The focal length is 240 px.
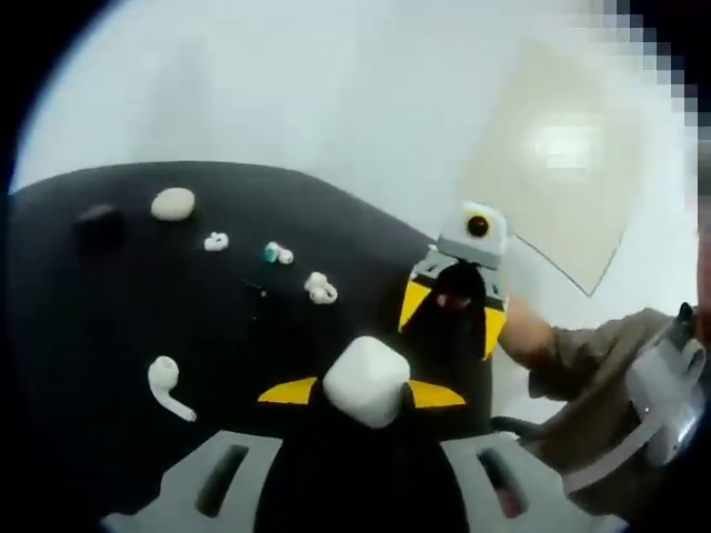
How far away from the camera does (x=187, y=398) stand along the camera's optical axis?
2.94 inches

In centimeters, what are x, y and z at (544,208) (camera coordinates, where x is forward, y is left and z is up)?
(50.4, -52.2, 18.9)

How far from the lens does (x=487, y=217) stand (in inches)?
8.31

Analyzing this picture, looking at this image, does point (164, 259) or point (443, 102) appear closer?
point (164, 259)

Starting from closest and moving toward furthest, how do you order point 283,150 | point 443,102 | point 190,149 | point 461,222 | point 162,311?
point 162,311, point 461,222, point 190,149, point 443,102, point 283,150

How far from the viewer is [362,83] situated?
597mm

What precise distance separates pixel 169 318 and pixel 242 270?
80 mm

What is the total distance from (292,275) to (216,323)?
0.090 m

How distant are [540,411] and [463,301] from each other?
89.8cm

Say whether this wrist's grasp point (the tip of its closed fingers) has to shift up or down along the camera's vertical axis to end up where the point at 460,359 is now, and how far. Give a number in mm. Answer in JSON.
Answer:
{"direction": "down", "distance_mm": 31}

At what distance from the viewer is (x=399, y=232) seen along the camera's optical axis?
54.1cm

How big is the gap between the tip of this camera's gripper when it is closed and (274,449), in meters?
0.077

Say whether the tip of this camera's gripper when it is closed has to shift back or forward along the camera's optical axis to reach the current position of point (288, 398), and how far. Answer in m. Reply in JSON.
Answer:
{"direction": "back", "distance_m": 0.040}

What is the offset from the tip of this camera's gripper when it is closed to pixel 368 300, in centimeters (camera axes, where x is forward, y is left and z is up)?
(9.7, -0.8, 2.6)

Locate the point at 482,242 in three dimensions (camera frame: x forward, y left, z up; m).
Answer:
(0.221, -0.125, 0.033)

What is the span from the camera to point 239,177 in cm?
40.9

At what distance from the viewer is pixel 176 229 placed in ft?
0.568

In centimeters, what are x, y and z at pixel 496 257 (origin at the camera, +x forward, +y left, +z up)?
(22.0, -14.1, 1.8)

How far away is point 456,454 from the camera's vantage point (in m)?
0.048

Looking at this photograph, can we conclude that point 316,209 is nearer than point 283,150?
Yes

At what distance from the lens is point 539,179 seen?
0.487m

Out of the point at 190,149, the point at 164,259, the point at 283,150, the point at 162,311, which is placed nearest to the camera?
the point at 162,311

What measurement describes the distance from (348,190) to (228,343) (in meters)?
0.701

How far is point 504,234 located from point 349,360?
7.91 inches

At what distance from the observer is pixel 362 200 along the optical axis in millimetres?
729

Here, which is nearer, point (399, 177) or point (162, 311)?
point (162, 311)

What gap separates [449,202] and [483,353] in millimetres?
583
